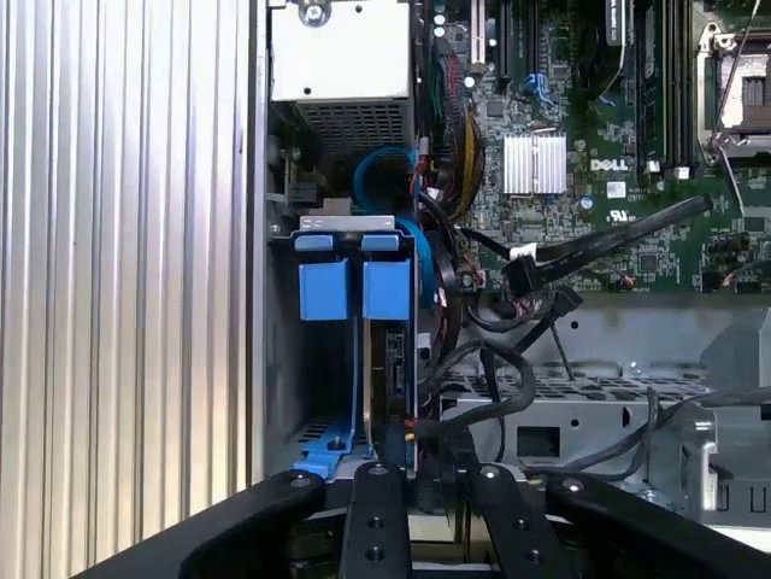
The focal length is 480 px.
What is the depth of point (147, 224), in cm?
38.8
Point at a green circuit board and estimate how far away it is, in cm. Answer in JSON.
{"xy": [670, 262], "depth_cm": 34.0}
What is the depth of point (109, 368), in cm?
38.8
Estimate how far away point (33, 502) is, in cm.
39.2
